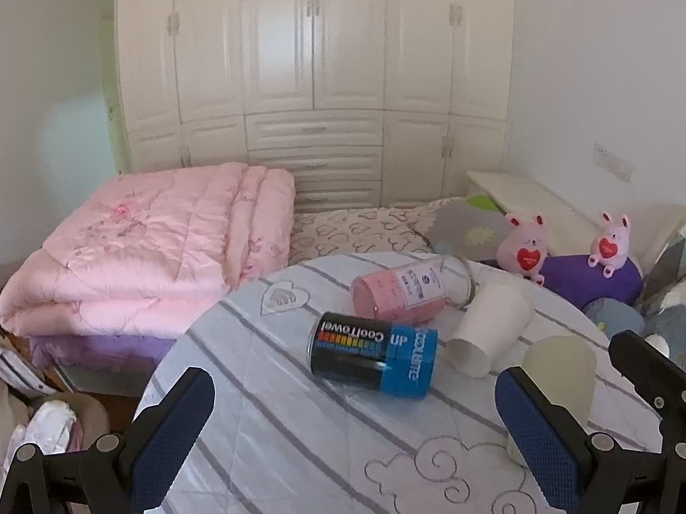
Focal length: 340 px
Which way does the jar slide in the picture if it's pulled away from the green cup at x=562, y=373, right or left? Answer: left
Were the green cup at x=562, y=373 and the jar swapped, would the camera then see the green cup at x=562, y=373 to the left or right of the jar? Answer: left
